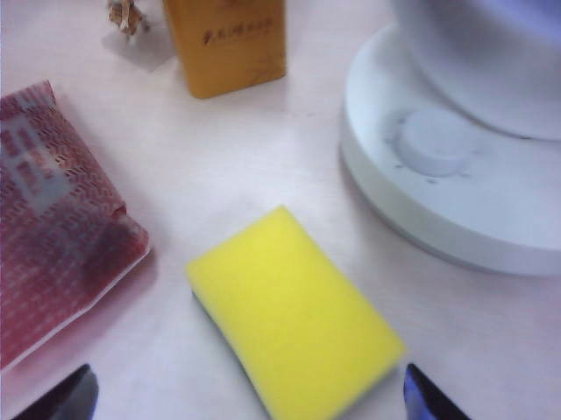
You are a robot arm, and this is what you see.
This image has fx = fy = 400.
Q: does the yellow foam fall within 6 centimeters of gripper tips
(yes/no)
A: no
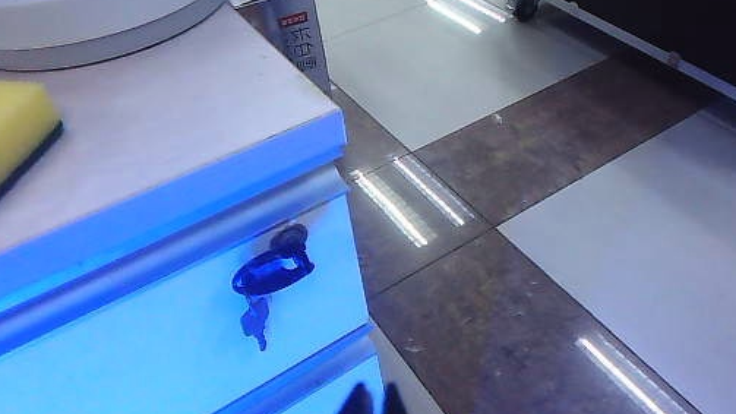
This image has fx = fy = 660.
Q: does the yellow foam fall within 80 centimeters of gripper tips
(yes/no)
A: yes
